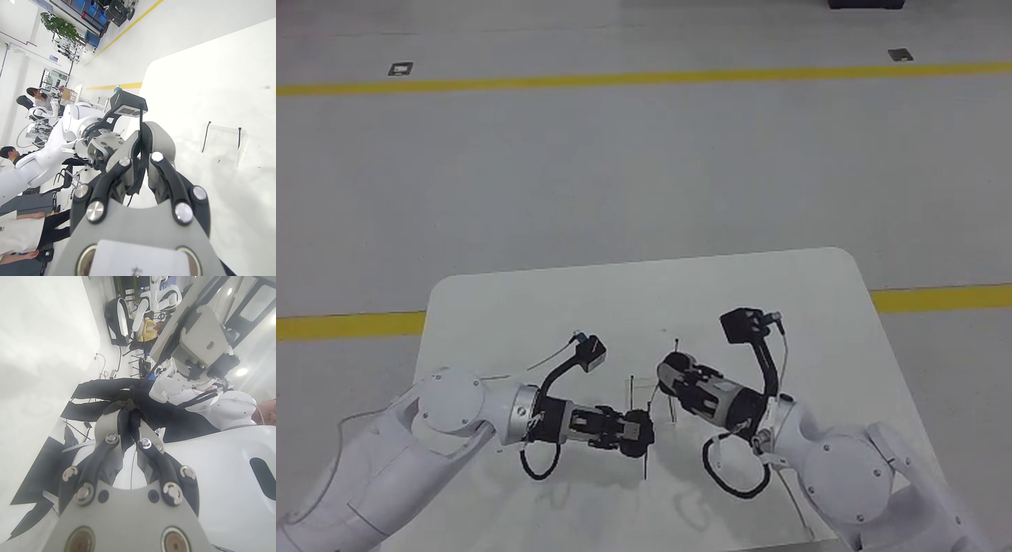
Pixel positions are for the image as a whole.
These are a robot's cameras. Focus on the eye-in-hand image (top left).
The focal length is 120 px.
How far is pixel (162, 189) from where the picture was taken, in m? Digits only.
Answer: 0.08
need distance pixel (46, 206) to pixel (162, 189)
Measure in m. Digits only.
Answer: 5.26
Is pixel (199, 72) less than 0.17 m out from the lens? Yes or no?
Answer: No.
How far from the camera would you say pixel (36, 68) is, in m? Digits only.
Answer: 5.23
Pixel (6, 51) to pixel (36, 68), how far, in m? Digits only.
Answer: 1.03
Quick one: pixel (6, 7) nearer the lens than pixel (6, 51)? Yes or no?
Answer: Yes.
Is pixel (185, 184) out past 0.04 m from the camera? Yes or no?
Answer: Yes.
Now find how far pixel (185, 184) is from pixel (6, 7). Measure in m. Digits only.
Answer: 7.76
